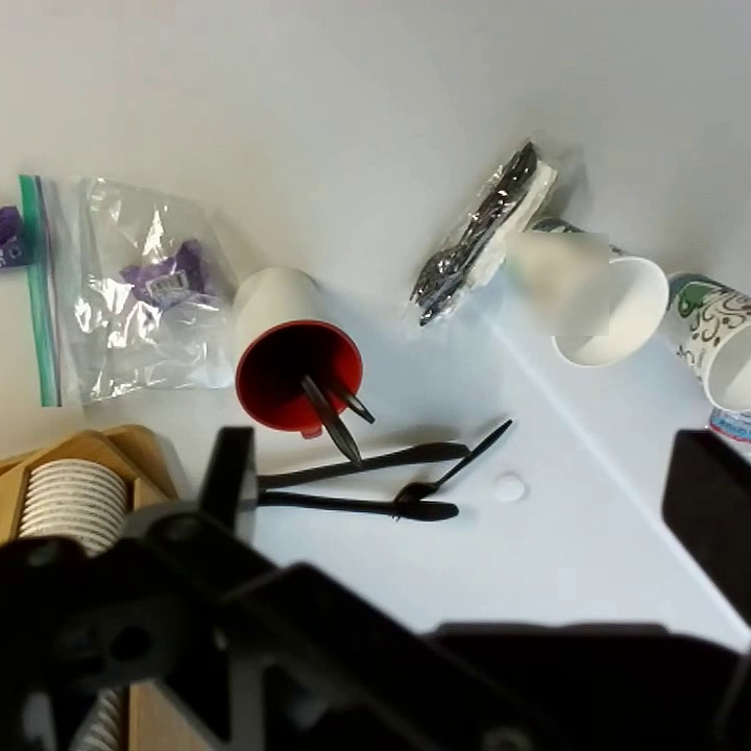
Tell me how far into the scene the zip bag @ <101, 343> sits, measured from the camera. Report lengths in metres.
0.592 m
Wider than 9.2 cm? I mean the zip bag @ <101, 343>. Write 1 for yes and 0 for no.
1
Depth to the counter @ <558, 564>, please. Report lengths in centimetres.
83.9 cm
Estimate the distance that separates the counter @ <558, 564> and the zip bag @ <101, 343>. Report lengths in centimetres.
54.9 cm
